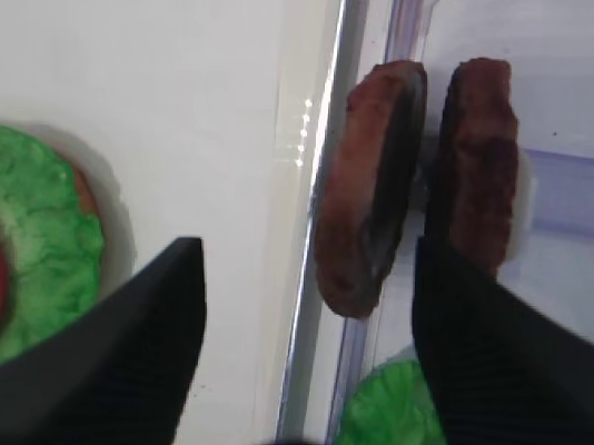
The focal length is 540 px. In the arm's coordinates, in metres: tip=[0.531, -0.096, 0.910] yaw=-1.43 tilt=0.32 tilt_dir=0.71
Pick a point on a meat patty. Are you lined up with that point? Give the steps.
Meat patty: pixel (367, 188)
Going straight down, the gripper lands at: (329, 265)
Offset right in the image ≈ 0.010 m
Offset up in the image ≈ 0.023 m
Image right, in the arm's axes = (cos(yaw), sin(yaw)) = (cos(-1.43), sin(-1.43)) = (0.140, -0.990)
Image up, in the arm's axes = (-sin(yaw), cos(yaw)) = (0.990, 0.140)
Move = offset right × image right + offset up × image up = 0.010 × (0.140, -0.990) + 0.023 × (0.990, 0.140) = (0.024, -0.007) m
Goal = tip + move = (0.531, -0.096) + (0.024, -0.007) = (0.555, -0.103) m
Length of the move = √(0.024² + (-0.007)²) = 0.025 m
Lined up (within 0.02 m)? 0.025 ≥ 0.02, so no
